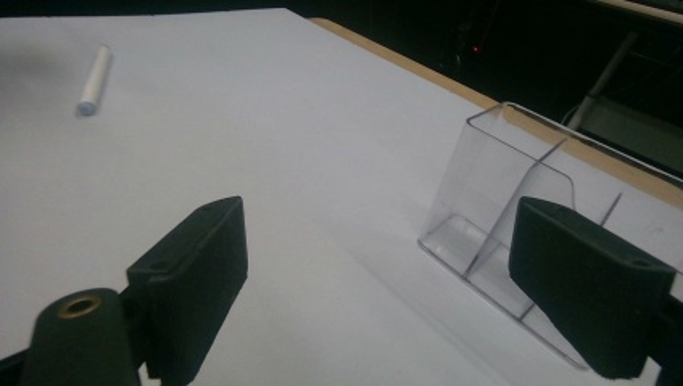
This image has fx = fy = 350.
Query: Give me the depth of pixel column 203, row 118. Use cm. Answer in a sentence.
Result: Seen from the camera, pixel column 203, row 118 lies at a depth of 34.4 cm.
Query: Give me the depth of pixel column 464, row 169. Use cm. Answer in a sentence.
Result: Seen from the camera, pixel column 464, row 169 lies at a depth of 20.8 cm.
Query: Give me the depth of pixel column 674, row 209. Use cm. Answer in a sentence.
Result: Seen from the camera, pixel column 674, row 209 lies at a depth of 20.6 cm.
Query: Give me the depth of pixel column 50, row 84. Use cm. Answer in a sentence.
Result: Seen from the camera, pixel column 50, row 84 lies at a depth of 34.5 cm.
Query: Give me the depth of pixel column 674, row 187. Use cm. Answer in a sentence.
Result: Seen from the camera, pixel column 674, row 187 lies at a depth of 20.2 cm.
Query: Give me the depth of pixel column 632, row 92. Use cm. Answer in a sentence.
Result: Seen from the camera, pixel column 632, row 92 lies at a depth of 155.5 cm.
